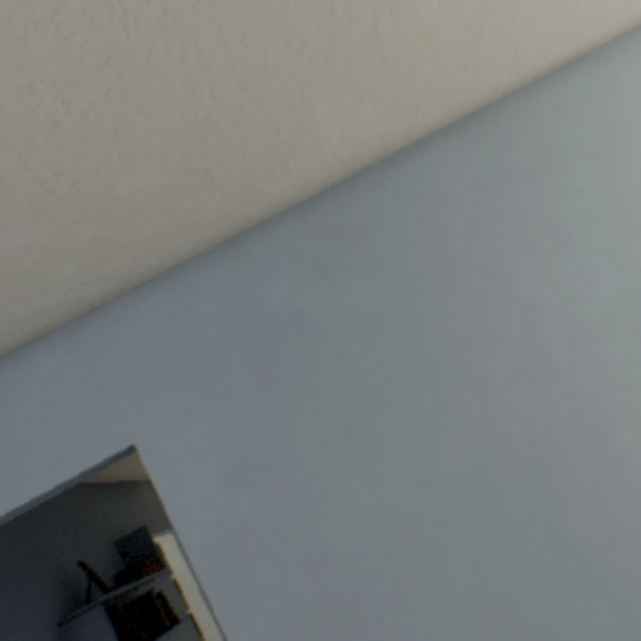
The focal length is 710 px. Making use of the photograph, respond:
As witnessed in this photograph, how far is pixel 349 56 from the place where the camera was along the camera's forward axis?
5.11ft

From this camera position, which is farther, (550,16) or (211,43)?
(550,16)

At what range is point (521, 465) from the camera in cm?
194

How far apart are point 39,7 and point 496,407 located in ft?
4.77

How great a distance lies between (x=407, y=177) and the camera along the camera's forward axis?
2140 mm

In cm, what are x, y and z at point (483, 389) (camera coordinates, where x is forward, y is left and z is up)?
(199, -47, -20)

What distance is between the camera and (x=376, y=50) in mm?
1582

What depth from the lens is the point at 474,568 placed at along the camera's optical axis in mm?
1897

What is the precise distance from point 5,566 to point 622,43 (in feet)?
10.3

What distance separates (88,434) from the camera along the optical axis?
208 cm

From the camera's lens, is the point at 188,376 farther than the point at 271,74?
Yes

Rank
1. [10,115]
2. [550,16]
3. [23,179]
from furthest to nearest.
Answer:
[550,16] > [23,179] > [10,115]

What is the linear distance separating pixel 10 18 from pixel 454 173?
136 centimetres

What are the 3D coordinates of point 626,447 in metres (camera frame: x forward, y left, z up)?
(1.92, -0.86, -0.35)

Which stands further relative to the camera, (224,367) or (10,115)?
(224,367)

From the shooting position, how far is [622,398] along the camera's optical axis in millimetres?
1943

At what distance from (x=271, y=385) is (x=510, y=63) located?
3.72 feet

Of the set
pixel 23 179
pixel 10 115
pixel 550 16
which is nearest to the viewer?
pixel 10 115

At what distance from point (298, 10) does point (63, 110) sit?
46 centimetres

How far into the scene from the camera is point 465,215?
210cm

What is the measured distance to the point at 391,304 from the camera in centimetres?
207

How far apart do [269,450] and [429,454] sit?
0.45 meters

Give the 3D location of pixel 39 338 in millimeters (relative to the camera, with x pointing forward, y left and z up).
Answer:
(2145, 789, -50)
